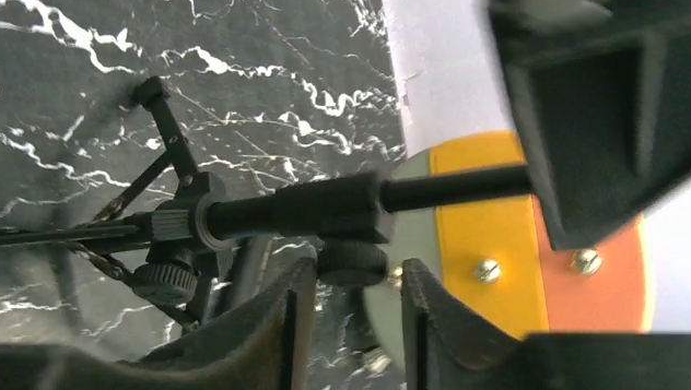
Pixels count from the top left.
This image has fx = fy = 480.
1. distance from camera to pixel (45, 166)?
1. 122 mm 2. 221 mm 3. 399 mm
2. 221 mm
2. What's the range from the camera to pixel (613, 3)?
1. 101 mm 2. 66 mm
2. 66 mm
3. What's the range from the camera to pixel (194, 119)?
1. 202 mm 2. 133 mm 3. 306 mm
3. 306 mm
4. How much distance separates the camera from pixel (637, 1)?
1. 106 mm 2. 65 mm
2. 65 mm
